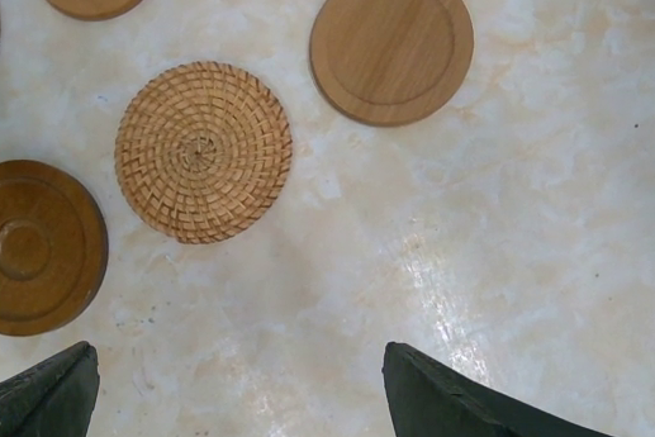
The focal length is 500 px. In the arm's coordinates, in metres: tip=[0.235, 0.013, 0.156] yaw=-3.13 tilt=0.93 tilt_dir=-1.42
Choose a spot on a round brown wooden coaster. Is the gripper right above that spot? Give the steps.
Round brown wooden coaster: pixel (22, 240)
Where the gripper would land: (288, 331)
Error right in the picture ≈ -0.166 m
Error up in the picture ≈ 0.055 m
Picture right, in the arm's axes = (cos(yaw), sin(yaw)) = (cos(-3.13), sin(-3.13)) = (-1.000, -0.012)
Picture up, in the arm's axes = (-sin(yaw), cos(yaw)) = (0.012, -1.000)
Move = error right * picture right + error up * picture up = -0.166 * (-1.000, -0.012) + 0.055 * (0.012, -1.000) = (0.167, -0.053) m
New position = tip + move = (0.235, 0.013) + (0.167, -0.053) = (0.402, -0.040) m
Length of the move = sqrt(0.167^2 + (-0.053)^2) = 0.175 m
Lined up (within 0.02 m)? 0.175 >= 0.02, so no
